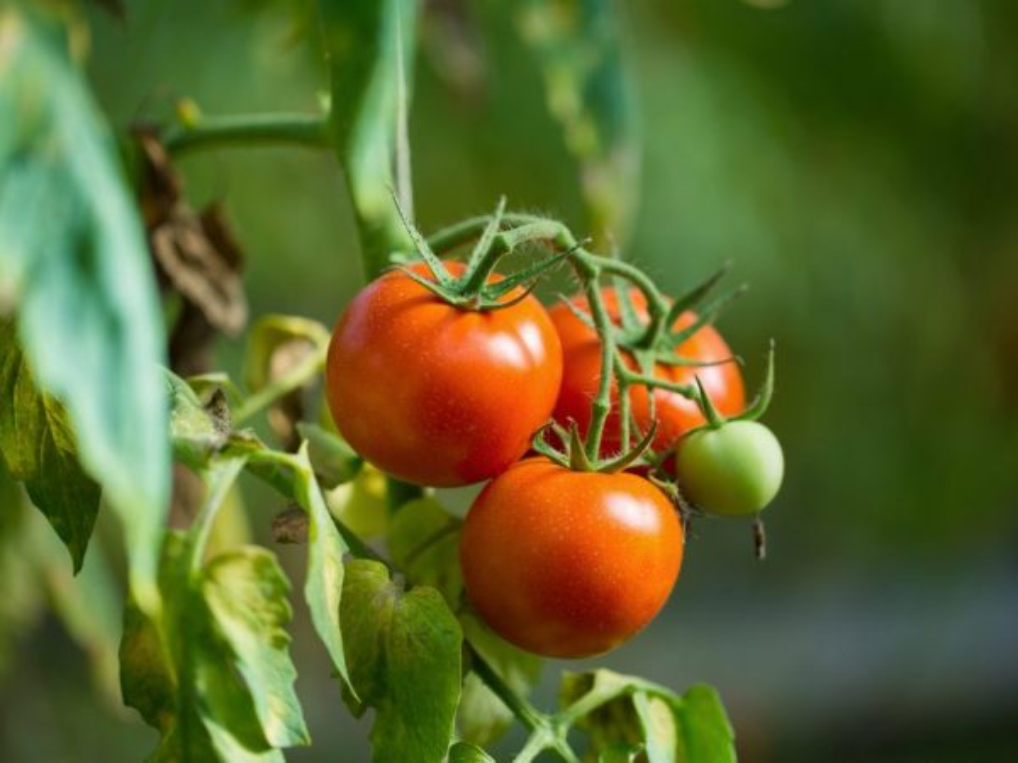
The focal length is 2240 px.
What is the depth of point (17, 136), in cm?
50.0
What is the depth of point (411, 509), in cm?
68.1
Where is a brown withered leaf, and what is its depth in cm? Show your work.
Location: (190, 245)
Opposite edges: (136, 131), (234, 334)
Apparent span = √((234 − 136)² + (334 − 131)²) = 225 px
Physical span ≈ 8.0 cm
Depth = focal length × physical span ÷ apparent span = 2240 × 8.0 ÷ 225 = 79.6 cm
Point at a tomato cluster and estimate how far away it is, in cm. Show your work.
Location: (543, 507)
Opposite edges: (343, 317), (682, 538)
Apparent span = √((682 − 343)² + (538 − 317)²) = 405 px
Physical span ≈ 11.1 cm
Depth = focal length × physical span ÷ apparent span = 2240 × 11.1 ÷ 405 = 61.4 cm
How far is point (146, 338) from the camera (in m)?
0.48
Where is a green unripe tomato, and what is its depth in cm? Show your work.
Location: (730, 468)
Opposite edges: (677, 472), (783, 463)
Apparent span = √((783 − 677)² + (472 − 463)²) = 106 px
Physical span ≈ 2.9 cm
Depth = focal length × physical span ÷ apparent span = 2240 × 2.9 ÷ 106 = 61.3 cm
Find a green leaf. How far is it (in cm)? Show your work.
Location: (321, 563)
Opposite edges: (304, 445), (348, 684)
Apparent span = √((348 − 304)² + (684 − 445)²) = 243 px
Physical span ≈ 6.0 cm
Depth = focal length × physical span ÷ apparent span = 2240 × 6.0 ÷ 243 = 55.3 cm
